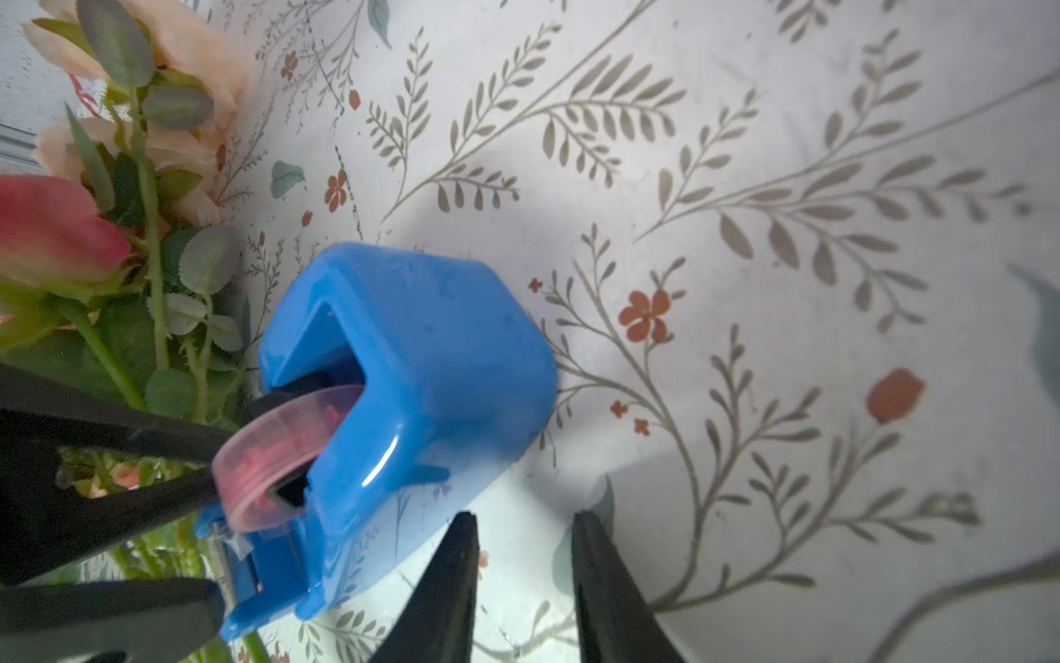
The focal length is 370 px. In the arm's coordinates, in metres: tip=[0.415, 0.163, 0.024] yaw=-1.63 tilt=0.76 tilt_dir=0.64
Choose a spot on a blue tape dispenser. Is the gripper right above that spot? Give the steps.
Blue tape dispenser: pixel (355, 468)
Going straight down, the gripper lands at: (547, 520)
Error right in the image ≈ -0.016 m
Error up in the image ≈ 0.021 m
Image right, in the arm's axes = (cos(yaw), sin(yaw)) = (cos(-1.63), sin(-1.63)) = (-0.059, -0.998)
Image up, in the arm's axes = (-sin(yaw), cos(yaw)) = (0.998, -0.059)
Move = error right · image right + error up · image up = -0.016 · (-0.059, -0.998) + 0.021 · (0.998, -0.059) = (0.022, 0.015) m
Goal = tip + move = (0.415, 0.163) + (0.022, 0.015) = (0.437, 0.178) m
Distance to move = √(0.022² + 0.015²) = 0.027 m
Lined up (within 0.02 m)? 0.027 ≥ 0.02, so no
